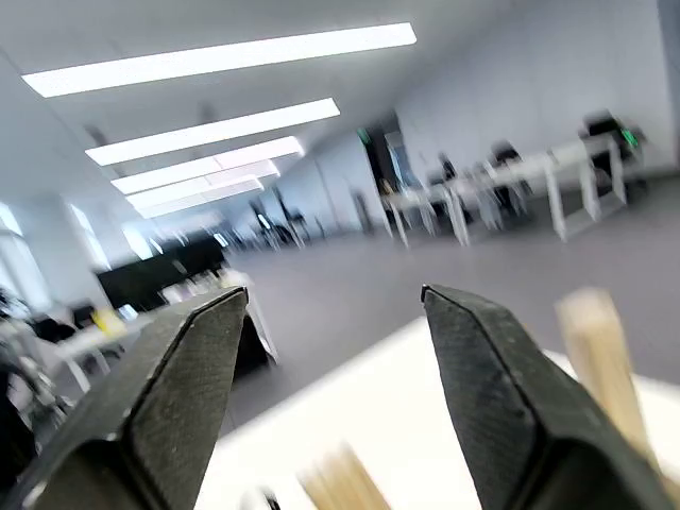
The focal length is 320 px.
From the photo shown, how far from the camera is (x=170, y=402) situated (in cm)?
6.1

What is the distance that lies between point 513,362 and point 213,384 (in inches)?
2.60

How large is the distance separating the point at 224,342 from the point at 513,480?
0.230 ft

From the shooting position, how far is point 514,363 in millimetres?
60

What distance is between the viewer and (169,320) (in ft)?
0.233

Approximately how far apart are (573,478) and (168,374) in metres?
0.071

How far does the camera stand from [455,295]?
8.3 cm

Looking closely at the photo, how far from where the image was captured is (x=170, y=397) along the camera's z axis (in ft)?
0.200

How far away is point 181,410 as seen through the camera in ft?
0.211

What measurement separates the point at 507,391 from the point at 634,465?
19mm

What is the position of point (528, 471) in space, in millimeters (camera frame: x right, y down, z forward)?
(32, 33, 54)

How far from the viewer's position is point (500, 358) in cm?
6.1

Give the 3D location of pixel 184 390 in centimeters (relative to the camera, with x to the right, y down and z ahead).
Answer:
(-3.1, 2.3, 6.5)

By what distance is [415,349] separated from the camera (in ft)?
2.404

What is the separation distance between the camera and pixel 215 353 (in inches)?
3.15

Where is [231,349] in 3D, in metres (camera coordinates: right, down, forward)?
(-0.030, 0.021, 0.091)

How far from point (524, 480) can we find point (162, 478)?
6.5cm
